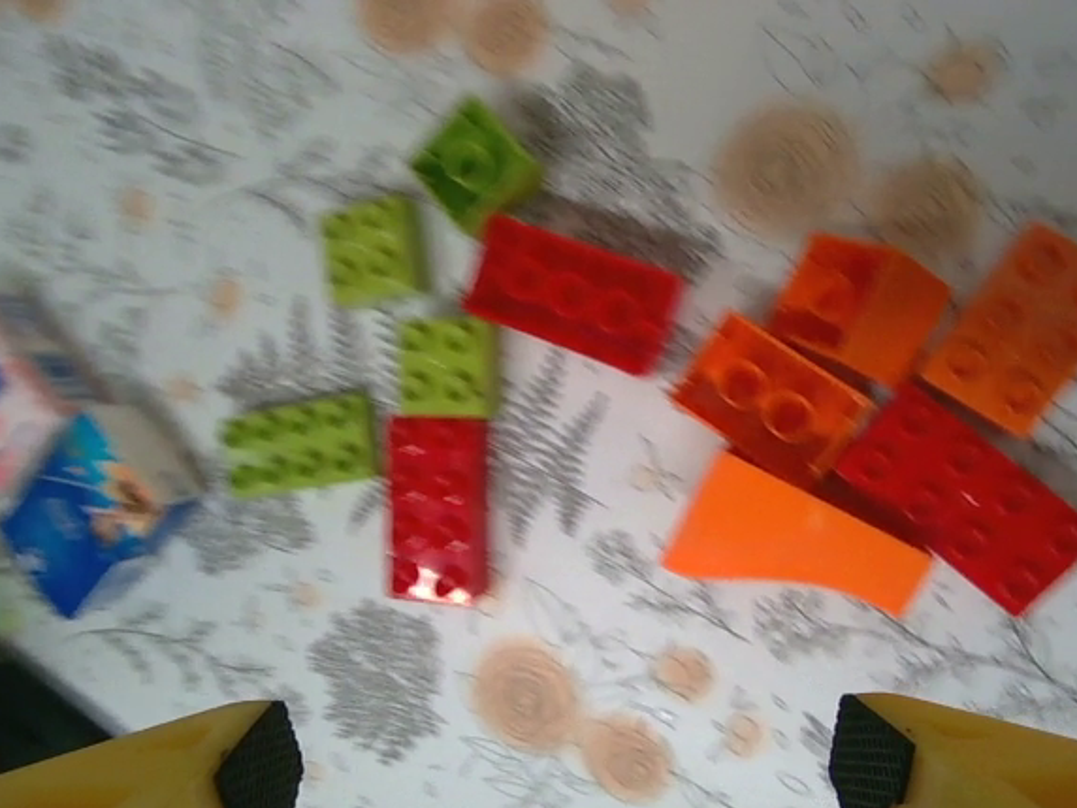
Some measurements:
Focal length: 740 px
**Would the orange sloped brick at (750, 526) be cut away before the middle if you cropped the photo bit by bit from its right side?**
yes

**Suppose the image were accidentally flipped horizontally. Would the orange sloped brick at (750, 526) then show up to the left or right of the green brick at (473, 168)?**
left

